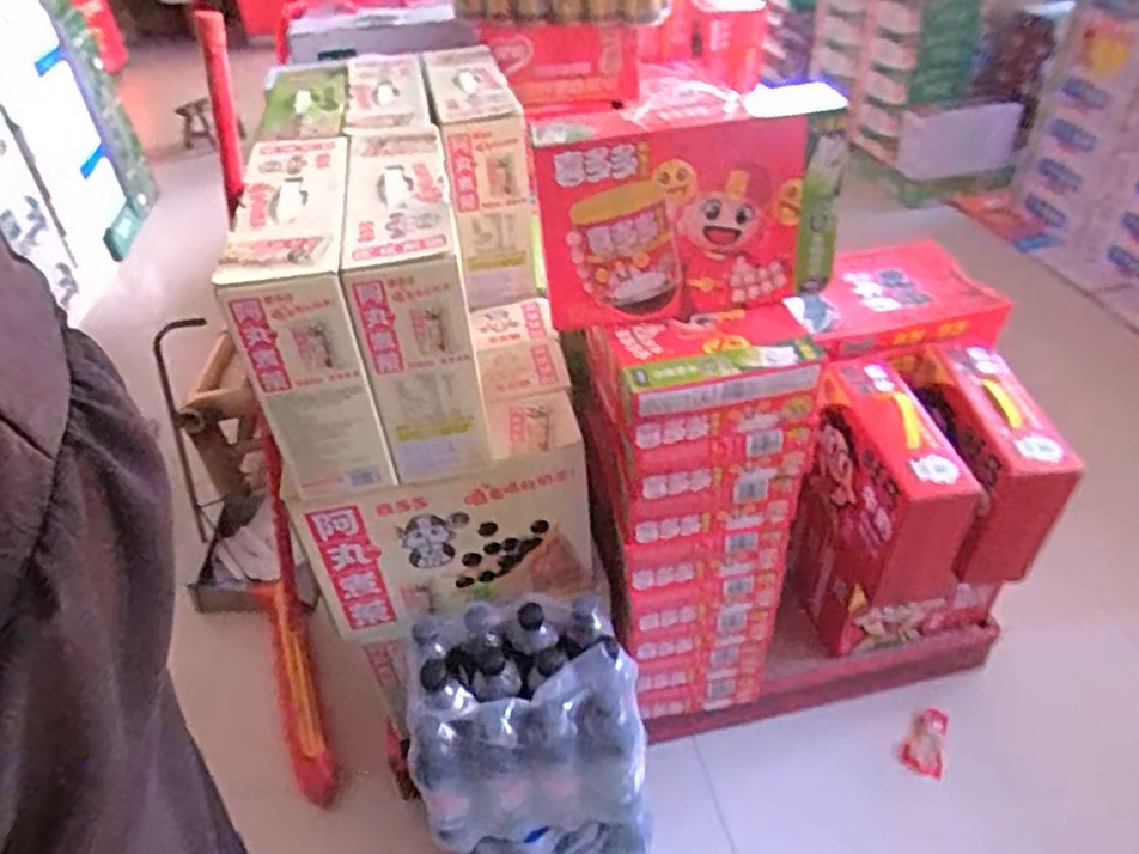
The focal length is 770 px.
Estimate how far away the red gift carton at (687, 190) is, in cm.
83.5
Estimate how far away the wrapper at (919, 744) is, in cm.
125.1
